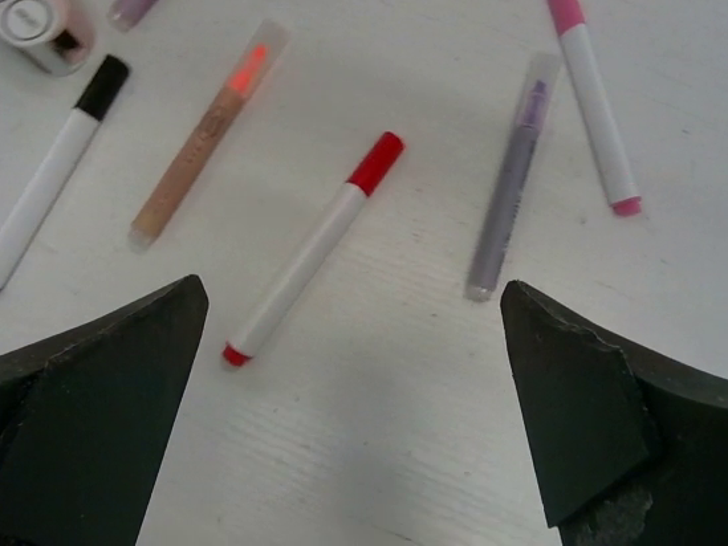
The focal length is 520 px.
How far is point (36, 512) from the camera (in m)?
0.078
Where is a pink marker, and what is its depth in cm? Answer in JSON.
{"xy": [607, 149], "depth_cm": 24.2}
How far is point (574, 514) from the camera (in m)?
0.099
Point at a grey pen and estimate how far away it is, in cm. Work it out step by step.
Location: (487, 264)
Edges: (477, 300), (547, 55)
Span in the image = √((547 - 477)² + (300 - 55)²) = 255 px
True span ≈ 12.3 cm
Distance = focal length · true span / span in the image = 520 · 12.3 / 255 = 25.1 cm
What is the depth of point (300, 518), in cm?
21.5
